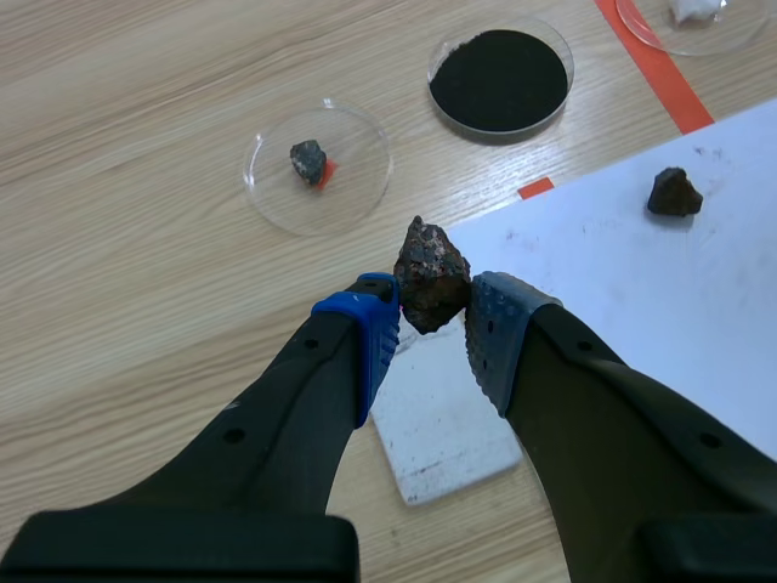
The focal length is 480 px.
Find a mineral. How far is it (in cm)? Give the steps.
Pixel: (434, 276)
Edges: (399, 295), (457, 250)
Size in pixels = sqrt((457 - 399)^2 + (295 - 250)^2) = 73 px
True size ≈ 2.1 cm
Distance from the camera = focal length * true size / size in pixels = 480 * 2.1 / 73 = 13.8 cm
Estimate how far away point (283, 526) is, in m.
0.05
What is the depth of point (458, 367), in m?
0.24
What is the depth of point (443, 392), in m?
0.24
